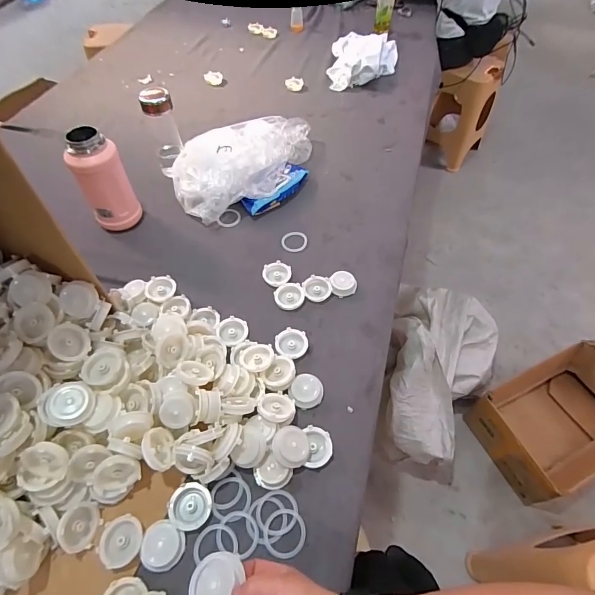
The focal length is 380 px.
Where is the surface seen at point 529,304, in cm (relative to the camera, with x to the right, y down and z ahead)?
(100.0, 2.9, 164.3)

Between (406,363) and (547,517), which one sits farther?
(547,517)

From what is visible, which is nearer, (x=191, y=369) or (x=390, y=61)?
(x=191, y=369)

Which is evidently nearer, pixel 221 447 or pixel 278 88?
pixel 221 447

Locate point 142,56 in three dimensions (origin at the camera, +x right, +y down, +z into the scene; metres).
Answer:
(-0.569, -0.882, 1.396)

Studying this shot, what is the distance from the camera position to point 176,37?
1.510 m

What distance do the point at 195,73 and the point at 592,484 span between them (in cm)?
195.6

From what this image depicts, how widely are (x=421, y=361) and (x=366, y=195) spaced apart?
46.7 cm

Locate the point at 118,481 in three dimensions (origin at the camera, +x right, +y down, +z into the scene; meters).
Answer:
(-0.252, 0.258, 0.534)

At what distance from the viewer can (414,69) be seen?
138.3cm

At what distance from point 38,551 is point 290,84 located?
1358mm

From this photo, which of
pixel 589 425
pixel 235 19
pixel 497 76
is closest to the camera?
pixel 589 425

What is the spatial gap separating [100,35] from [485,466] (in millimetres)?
2843

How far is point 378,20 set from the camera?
5.137ft

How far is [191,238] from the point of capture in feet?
2.830

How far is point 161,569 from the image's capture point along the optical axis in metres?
0.498

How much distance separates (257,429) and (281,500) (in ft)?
0.347

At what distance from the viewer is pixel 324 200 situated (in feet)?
3.109

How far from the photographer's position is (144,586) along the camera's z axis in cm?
49.5

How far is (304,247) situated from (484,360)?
78.0cm

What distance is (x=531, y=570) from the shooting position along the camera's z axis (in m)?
0.904

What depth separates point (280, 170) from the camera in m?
0.971

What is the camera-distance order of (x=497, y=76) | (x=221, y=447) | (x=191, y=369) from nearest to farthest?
(x=221, y=447) → (x=191, y=369) → (x=497, y=76)
